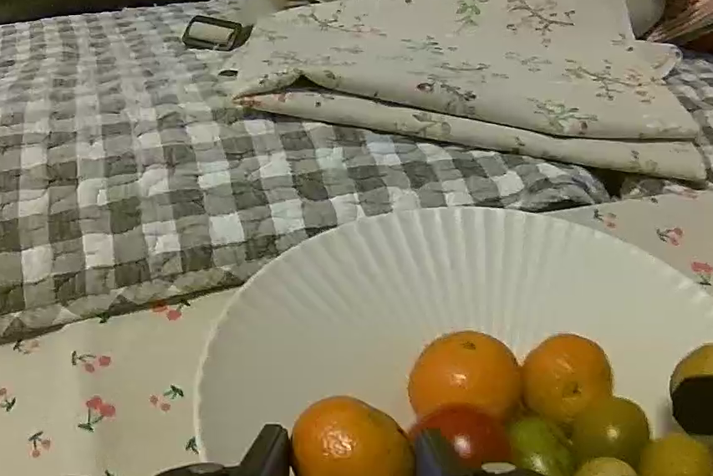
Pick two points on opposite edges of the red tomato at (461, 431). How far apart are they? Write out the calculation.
Physical span ≈ 3.0 cm
Edges: (426, 415), (512, 455)
Span in pixels = √((512 − 426)² + (455 − 415)²) = 95 px
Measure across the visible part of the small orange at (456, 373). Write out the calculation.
Physical span ≈ 3.9 cm
Edges: (411, 372), (520, 376)
Span in pixels = √((520 − 411)² + (376 − 372)²) = 109 px
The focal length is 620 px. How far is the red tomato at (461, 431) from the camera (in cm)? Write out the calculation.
Depth = focal length × physical span / span in pixels = 620 × 3.0 / 95 = 19.6 cm
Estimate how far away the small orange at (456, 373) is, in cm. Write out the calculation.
Depth = focal length × physical span / span in pixels = 620 × 3.9 / 109 = 22.2 cm
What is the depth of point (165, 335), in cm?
27.1
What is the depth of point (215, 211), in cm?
29.8
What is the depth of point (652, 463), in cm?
17.6
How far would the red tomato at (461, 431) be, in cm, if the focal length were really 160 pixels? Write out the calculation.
Depth = focal length × physical span / span in pixels = 160 × 3.0 / 95 = 5.1 cm
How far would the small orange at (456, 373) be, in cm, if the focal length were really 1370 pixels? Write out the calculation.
Depth = focal length × physical span / span in pixels = 1370 × 3.9 / 109 = 49.0 cm
